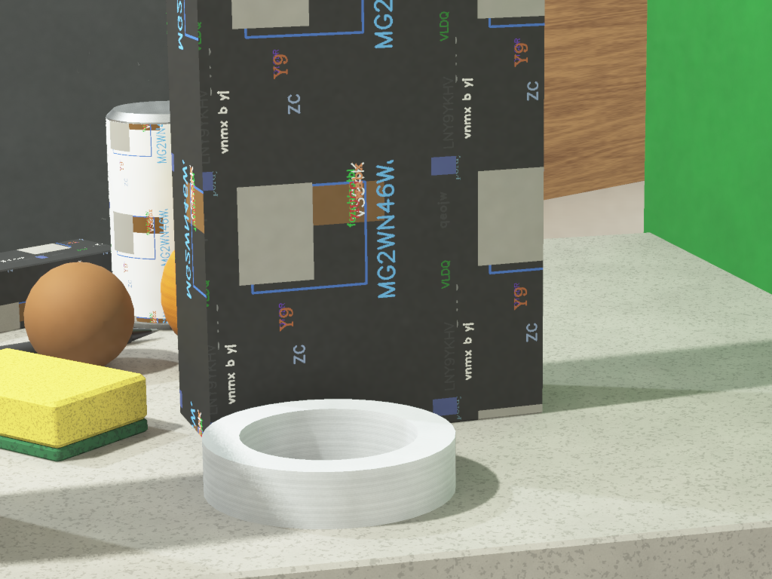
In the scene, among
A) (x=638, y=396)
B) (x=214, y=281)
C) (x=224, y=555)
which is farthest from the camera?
(x=638, y=396)

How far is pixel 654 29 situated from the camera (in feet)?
4.54

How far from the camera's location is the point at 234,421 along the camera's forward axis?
0.89m

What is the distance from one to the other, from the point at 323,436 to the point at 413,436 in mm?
48

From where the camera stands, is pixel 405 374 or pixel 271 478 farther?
pixel 405 374

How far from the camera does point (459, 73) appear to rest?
93.2 centimetres

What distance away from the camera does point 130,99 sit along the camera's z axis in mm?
1668

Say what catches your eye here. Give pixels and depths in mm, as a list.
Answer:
- sponge [66, 405]: 912 mm

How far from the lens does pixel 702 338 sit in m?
1.12

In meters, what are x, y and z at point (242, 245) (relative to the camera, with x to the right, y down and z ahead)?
(-0.064, -0.020, 0.915)

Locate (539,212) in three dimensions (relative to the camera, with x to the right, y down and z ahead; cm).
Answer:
(7.2, -3.6, 95.9)

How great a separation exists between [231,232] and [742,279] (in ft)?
1.50

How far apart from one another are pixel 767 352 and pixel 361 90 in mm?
300

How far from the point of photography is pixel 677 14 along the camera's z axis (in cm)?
134.2

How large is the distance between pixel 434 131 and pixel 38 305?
0.24m

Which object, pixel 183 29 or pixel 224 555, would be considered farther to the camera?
pixel 183 29

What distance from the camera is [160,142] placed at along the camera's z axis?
112.7 centimetres

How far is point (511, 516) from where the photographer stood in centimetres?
83.4
